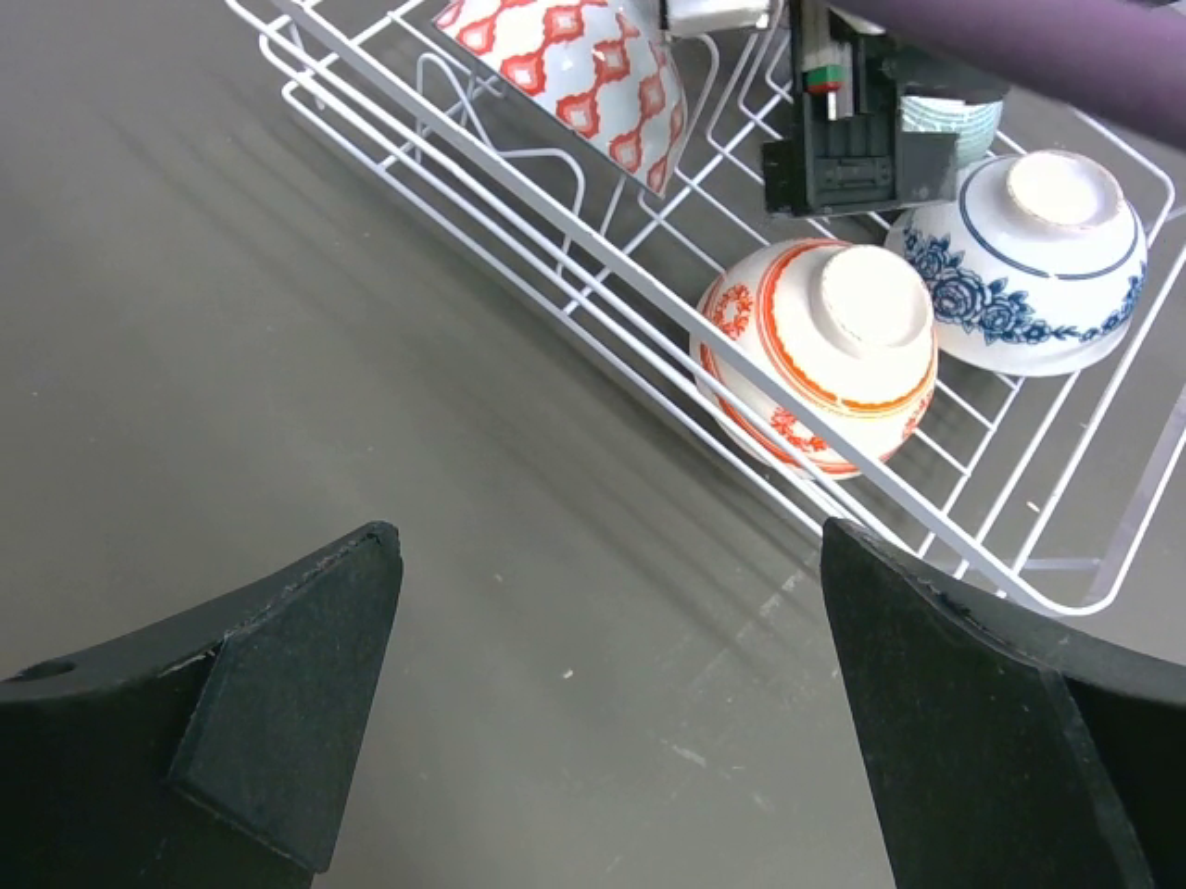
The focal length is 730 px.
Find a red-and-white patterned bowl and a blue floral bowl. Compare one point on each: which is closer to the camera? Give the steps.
Red-and-white patterned bowl: pixel (590, 60), depth ~ 25.6 cm
Blue floral bowl: pixel (1031, 263), depth ~ 30.8 cm
Compare the depths: 25.6 < 30.8
Closer: red-and-white patterned bowl
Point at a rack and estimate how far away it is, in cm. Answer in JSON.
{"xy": [616, 260], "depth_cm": 24.1}
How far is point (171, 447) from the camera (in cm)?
30.1
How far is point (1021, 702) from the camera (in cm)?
7.5
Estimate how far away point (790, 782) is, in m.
0.304
